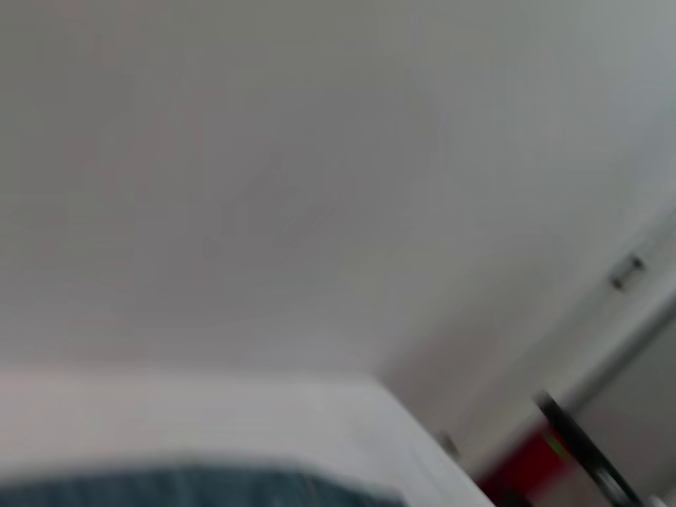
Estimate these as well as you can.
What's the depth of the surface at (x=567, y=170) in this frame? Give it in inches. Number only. 29.9
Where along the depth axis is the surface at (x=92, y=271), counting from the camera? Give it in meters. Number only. 0.445
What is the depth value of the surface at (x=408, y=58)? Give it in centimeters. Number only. 47.9
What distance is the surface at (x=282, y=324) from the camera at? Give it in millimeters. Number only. 617
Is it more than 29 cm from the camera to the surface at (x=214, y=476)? yep
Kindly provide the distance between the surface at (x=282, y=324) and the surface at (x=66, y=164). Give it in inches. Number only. 11.6
